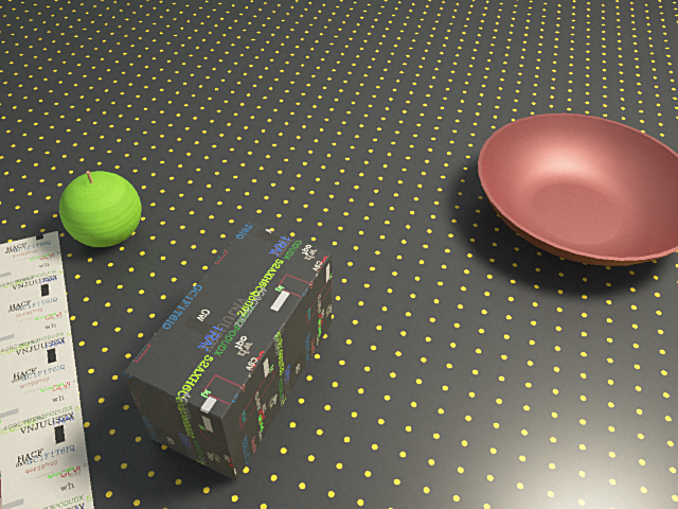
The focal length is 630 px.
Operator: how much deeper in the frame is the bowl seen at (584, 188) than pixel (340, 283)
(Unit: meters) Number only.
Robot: 0.076
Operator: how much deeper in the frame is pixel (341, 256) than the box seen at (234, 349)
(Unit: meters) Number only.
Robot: 0.156
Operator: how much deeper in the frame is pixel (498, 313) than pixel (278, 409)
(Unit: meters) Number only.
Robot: 0.062
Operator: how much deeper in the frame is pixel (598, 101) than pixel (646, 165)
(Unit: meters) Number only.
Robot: 0.112
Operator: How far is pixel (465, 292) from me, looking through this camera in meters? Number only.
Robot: 0.485
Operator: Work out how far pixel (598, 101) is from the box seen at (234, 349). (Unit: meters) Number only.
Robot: 0.507
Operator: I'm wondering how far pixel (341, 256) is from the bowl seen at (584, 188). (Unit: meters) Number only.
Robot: 0.234
